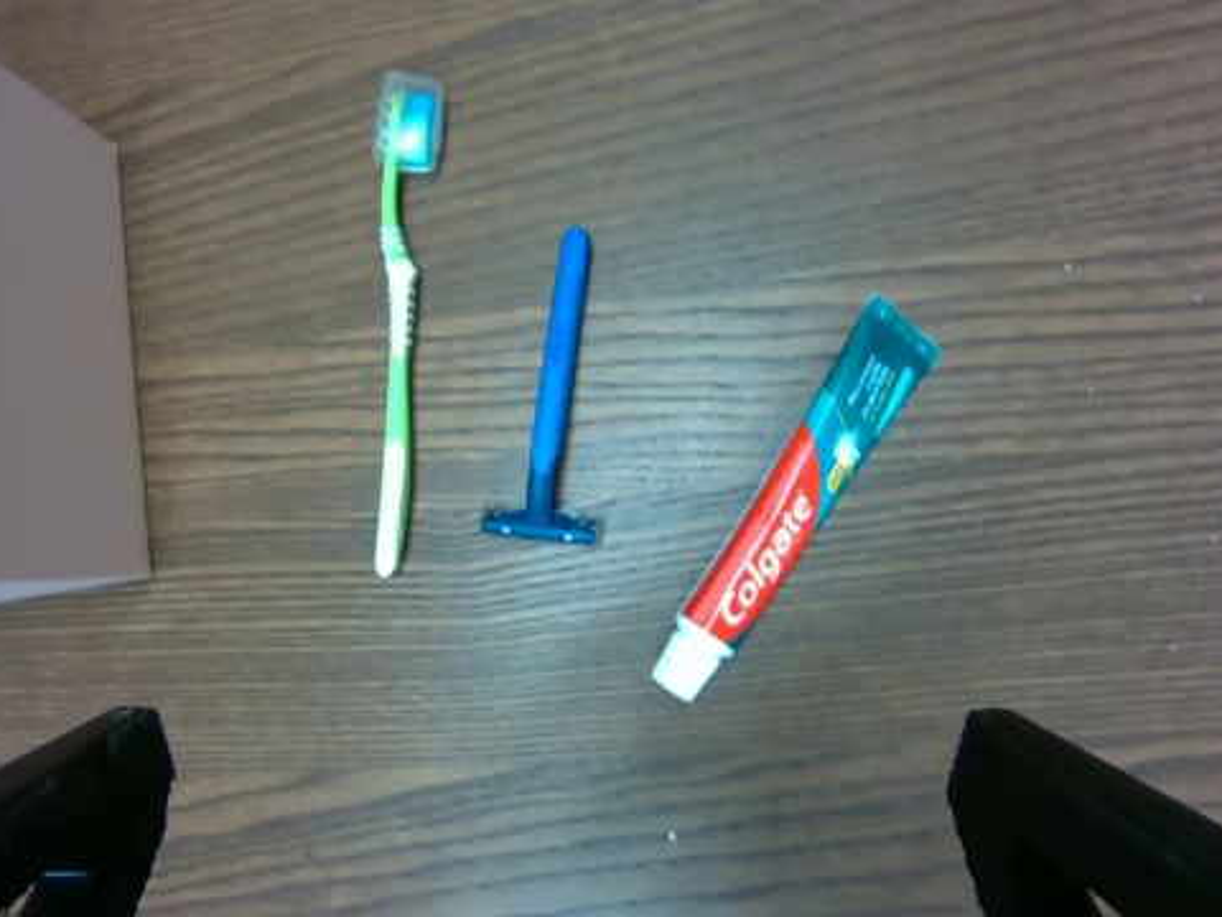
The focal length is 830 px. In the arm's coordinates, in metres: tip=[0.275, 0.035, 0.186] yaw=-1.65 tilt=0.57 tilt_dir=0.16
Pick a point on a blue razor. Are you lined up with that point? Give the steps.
Blue razor: at (540, 523)
Spot straight below the gripper: (634, 622)
Offset right in the picture ≈ -0.032 m
Offset up in the picture ≈ 0.034 m
Picture right, in the arm's axes = (cos(yaw), sin(yaw)) = (cos(-1.65), sin(-1.65)) = (-0.079, -0.997)
Picture up, in the arm's axes = (-sin(yaw), cos(yaw)) = (0.997, -0.079)
Move = offset right · picture right + offset up · picture up = -0.032 · (-0.079, -0.997) + 0.034 · (0.997, -0.079) = (0.036, 0.029) m
New position = tip + move = (0.275, 0.035) + (0.036, 0.029) = (0.311, 0.064) m
Distance to move = √(0.036² + 0.029²) = 0.046 m
Lined up (within 0.02 m)? 0.046 ≥ 0.02, so no
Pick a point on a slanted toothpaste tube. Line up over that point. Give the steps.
Slanted toothpaste tube: at (887, 357)
Spot straight below the gripper: (634, 622)
Offset right in the picture ≈ 0.084 m
Offset up in the picture ≈ 0.088 m
Picture right, in the arm's axes = (cos(yaw), sin(yaw)) = (cos(-1.65), sin(-1.65)) = (-0.079, -0.997)
Picture up, in the arm's axes = (-sin(yaw), cos(yaw)) = (0.997, -0.079)
Move = offset right · picture right + offset up · picture up = 0.084 · (-0.079, -0.997) + 0.088 · (0.997, -0.079) = (0.081, -0.091) m
New position = tip + move = (0.275, 0.035) + (0.081, -0.091) = (0.356, -0.056) m
Distance to move = √(0.081² + (-0.091)²) = 0.122 m
Lined up to begin with (within 0.02 m)? 0.122 ≥ 0.02, so no
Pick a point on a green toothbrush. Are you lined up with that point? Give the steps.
Green toothbrush: at (411, 92)
Spot straight below the gripper: (634, 622)
Offset right in the picture ≈ -0.084 m
Offset up in the picture ≈ 0.198 m
Picture right, in the arm's axes = (cos(yaw), sin(yaw)) = (cos(-1.65), sin(-1.65)) = (-0.079, -0.997)
Picture up, in the arm's axes = (-sin(yaw), cos(yaw)) = (0.997, -0.079)
Move = offset right · picture right + offset up · picture up = -0.084 · (-0.079, -0.997) + 0.198 · (0.997, -0.079) = (0.204, 0.068) m
New position = tip + move = (0.275, 0.035) + (0.204, 0.068) = (0.479, 0.103) m
Distance to move = √(0.204² + 0.068²) = 0.215 m
Lined up (within 0.02 m)? 0.215 ≥ 0.02, so no
